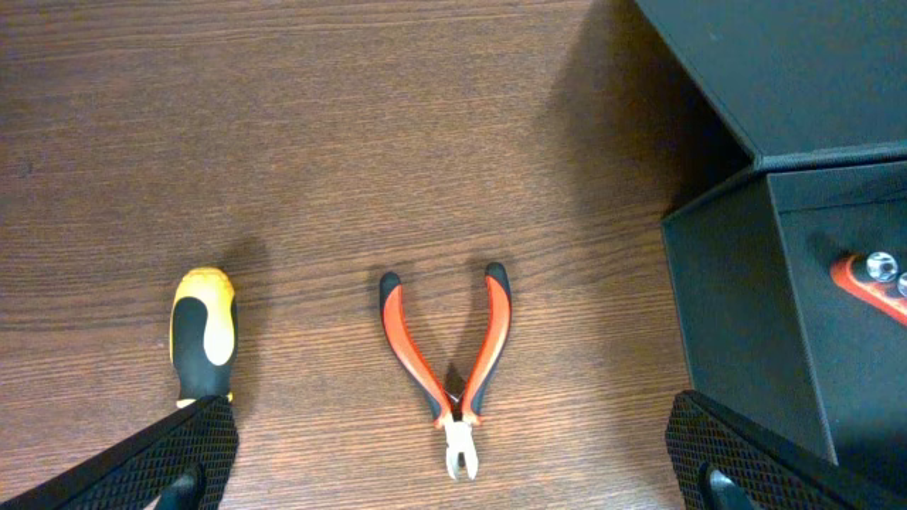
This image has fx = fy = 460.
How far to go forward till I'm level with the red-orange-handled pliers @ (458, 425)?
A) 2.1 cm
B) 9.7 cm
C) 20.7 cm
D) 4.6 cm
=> B
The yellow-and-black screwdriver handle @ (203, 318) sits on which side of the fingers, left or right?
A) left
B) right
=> A
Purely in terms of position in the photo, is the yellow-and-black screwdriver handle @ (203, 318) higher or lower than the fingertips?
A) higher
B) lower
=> A
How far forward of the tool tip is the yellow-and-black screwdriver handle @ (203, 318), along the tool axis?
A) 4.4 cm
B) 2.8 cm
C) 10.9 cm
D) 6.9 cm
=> C
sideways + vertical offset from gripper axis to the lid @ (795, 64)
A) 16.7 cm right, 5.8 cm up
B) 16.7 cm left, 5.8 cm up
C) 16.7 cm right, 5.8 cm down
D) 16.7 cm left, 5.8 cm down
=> A
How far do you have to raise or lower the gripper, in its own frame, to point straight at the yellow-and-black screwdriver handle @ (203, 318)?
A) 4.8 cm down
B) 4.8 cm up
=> A
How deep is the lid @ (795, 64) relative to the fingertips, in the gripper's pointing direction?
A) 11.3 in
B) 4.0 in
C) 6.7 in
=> C
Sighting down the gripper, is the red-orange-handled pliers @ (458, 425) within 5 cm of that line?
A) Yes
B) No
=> B
